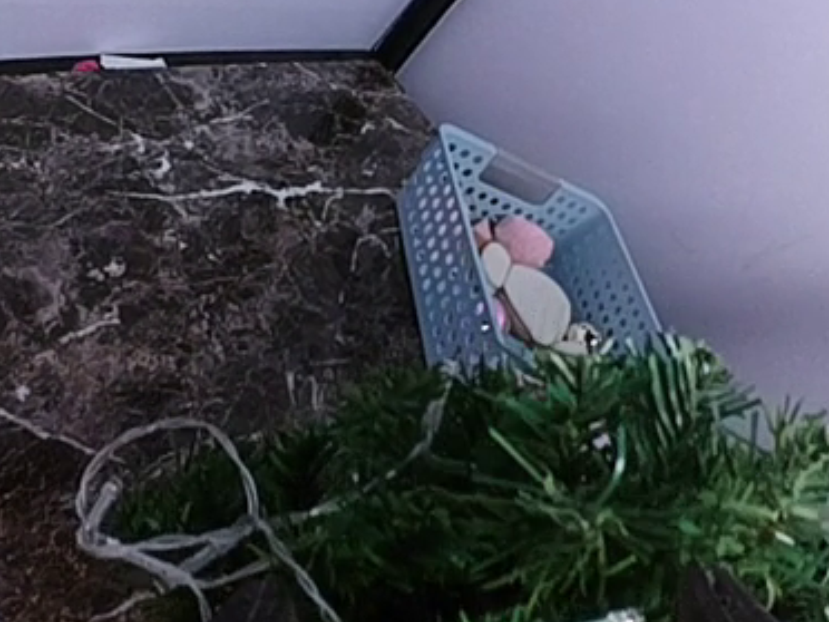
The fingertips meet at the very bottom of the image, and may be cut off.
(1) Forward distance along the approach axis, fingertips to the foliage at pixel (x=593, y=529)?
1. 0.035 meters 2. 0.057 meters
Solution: 1. 0.035 meters
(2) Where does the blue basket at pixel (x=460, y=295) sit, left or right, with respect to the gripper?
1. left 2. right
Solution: 1. left
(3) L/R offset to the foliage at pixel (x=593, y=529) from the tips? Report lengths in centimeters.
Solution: Right by 2.0 centimeters.
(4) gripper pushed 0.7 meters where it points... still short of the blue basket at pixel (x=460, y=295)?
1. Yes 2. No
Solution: 2. No
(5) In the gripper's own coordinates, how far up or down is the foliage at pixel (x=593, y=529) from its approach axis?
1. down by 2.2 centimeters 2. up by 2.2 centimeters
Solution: 1. down by 2.2 centimeters
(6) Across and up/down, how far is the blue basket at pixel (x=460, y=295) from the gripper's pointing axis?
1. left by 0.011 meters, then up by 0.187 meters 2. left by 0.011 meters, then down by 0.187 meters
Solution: 2. left by 0.011 meters, then down by 0.187 meters
